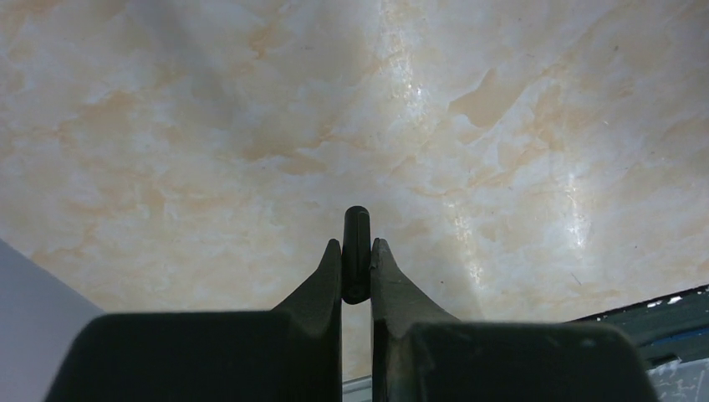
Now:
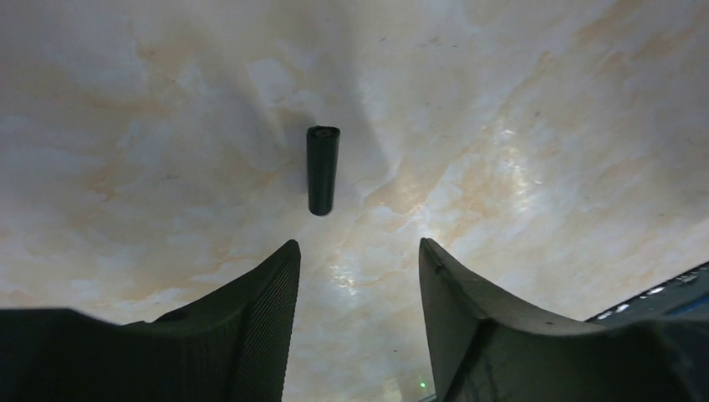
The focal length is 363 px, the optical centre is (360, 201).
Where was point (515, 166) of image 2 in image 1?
[587, 100]
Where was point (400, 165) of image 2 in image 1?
[485, 76]
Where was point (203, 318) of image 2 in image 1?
on the gripper
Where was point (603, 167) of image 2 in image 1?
[672, 120]
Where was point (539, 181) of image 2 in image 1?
[607, 121]
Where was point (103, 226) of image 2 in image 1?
[248, 82]
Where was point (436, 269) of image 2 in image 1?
on the gripper
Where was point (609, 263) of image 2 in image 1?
[665, 238]
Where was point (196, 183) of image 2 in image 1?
[324, 57]
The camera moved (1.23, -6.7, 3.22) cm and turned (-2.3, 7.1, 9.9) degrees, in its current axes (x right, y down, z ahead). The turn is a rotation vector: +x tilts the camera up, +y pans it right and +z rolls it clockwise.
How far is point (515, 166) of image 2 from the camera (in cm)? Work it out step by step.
Same point in image 1: (587, 100)
Lens distortion: small
Without the rotation = (587, 100) rotated by (2.3, -7.1, -9.9) degrees = (511, 59)
Disparity in y = 59 - 166 = -107 px
Pixels from centre = 59 - 201 = -142 px
Depth = (focal length * move down - pixels from centre * move ahead) / disparity = (363 * (-6.7) - (-142) * 3.22) / (-107) = (-2432.1 - (-457.24)) / (-107) = -1974.86 / (-107) = 18.5 cm
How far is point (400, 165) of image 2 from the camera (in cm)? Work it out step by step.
Same point in image 1: (485, 76)
Lens distortion: small
Without the rotation = (485, 76) rotated by (2.3, -7.1, -9.9) degrees = (414, 48)
Disparity in y = 48 - 165 = -117 px
Pixels from centre = 48 - 201 = -153 px
Depth = (focal length * move down - pixels from centre * move ahead) / disparity = (363 * (-6.7) - (-153) * 3.22) / (-117) = (-2432.1 - (-492.66)) / (-117) = -1939.44 / (-117) = 16.6 cm
